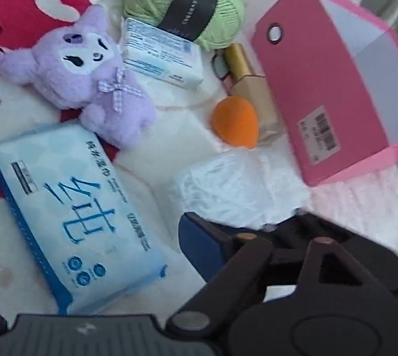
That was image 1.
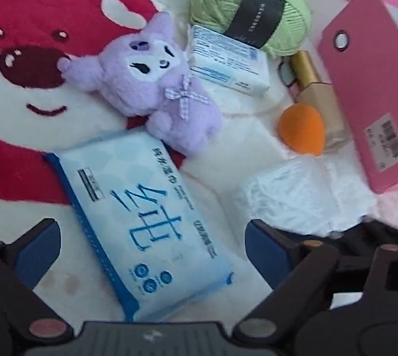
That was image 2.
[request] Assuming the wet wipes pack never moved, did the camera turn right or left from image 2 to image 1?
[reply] right
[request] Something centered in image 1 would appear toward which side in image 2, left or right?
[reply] right
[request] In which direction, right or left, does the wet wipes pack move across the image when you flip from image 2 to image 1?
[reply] left
